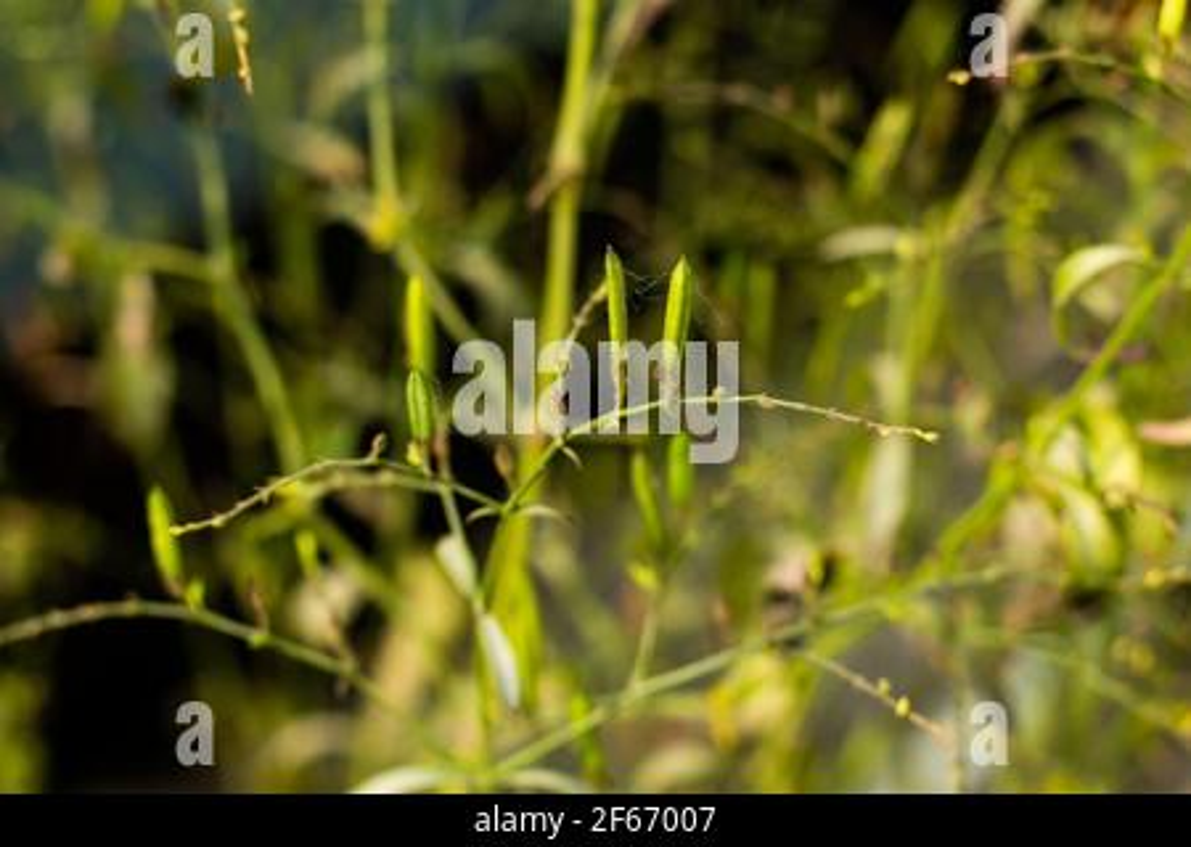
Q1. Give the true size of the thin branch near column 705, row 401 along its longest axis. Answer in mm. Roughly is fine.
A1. Around 51 millimeters, longest side.

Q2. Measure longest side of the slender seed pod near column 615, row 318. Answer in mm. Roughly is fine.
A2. About 18 millimeters.

